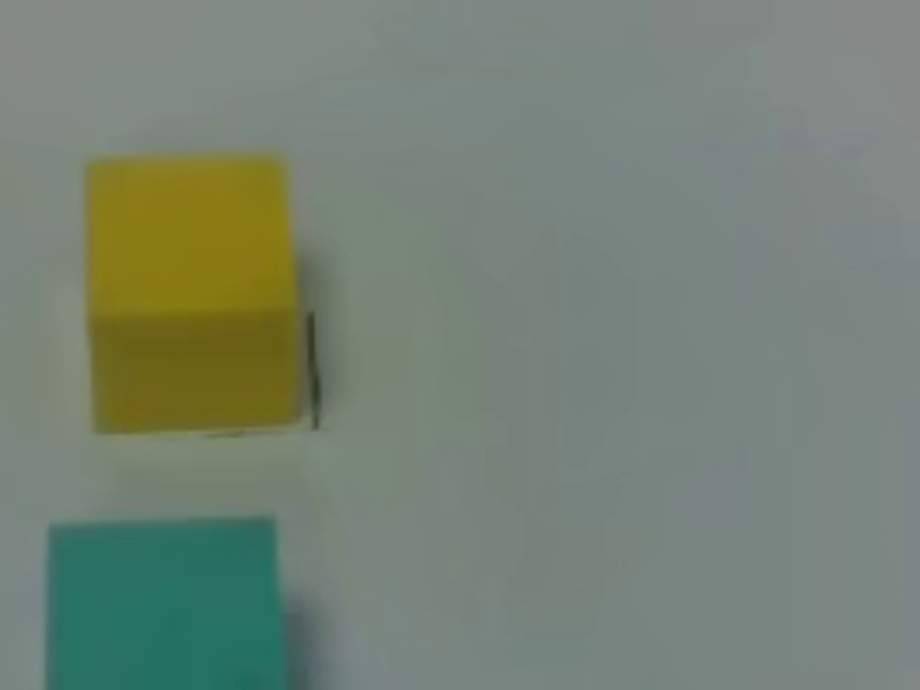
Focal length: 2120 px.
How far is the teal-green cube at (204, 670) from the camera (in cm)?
35.6
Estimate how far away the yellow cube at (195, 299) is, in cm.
42.4
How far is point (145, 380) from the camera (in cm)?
41.8
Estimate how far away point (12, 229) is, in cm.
46.1
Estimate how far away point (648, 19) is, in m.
0.510
